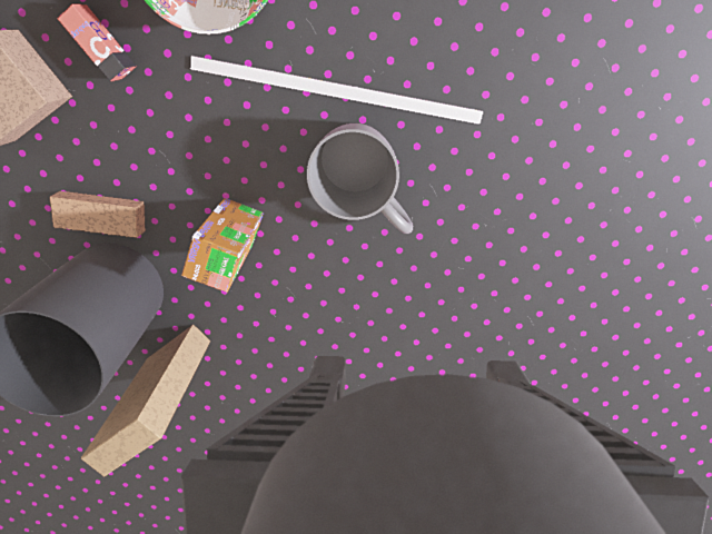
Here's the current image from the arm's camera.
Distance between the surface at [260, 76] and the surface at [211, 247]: 6.1 inches
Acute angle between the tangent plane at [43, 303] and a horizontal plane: 90 degrees
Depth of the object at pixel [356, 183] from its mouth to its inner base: 2.2 inches
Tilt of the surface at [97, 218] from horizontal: 0 degrees
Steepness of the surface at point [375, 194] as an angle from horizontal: 83 degrees
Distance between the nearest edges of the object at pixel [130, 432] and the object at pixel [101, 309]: 1.2 inches
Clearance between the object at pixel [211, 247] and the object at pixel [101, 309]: 2.9 inches
